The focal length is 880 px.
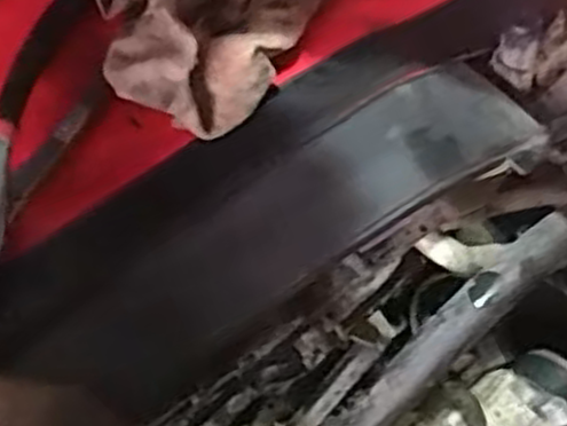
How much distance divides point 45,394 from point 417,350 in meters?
0.198

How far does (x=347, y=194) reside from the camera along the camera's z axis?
40.1 centimetres

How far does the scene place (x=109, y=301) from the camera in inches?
16.84

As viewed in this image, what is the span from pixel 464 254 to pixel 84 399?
230 mm

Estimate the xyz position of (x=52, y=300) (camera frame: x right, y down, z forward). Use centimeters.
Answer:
(-10.9, 4.1, 41.8)

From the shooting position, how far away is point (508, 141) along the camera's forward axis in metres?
0.430

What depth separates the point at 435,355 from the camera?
0.452 metres

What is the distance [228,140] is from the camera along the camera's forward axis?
0.437 metres

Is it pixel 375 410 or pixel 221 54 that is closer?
pixel 221 54

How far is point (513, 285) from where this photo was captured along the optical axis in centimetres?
44.4

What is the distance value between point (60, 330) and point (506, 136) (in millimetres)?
234

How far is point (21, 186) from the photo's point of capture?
424mm

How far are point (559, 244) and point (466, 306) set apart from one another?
2.44 inches

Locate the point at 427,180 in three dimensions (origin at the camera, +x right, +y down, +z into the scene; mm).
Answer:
(67, -15, 408)

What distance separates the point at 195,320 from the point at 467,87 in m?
0.179

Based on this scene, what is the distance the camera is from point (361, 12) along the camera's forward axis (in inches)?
18.42

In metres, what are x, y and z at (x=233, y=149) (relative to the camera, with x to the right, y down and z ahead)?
(-0.025, -0.032, 0.433)

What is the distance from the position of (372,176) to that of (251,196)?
57 mm

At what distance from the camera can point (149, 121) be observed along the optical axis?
0.444 meters
